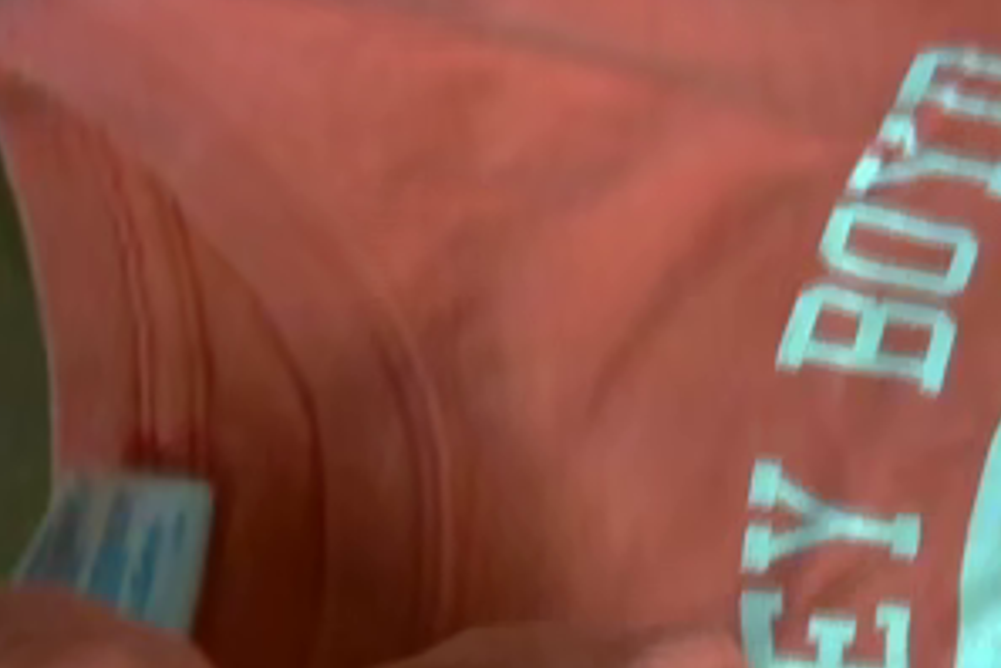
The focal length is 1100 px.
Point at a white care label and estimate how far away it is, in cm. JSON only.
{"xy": [126, 527], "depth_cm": 17.4}
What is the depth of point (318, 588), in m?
0.19
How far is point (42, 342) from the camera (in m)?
0.19
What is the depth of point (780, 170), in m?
0.24
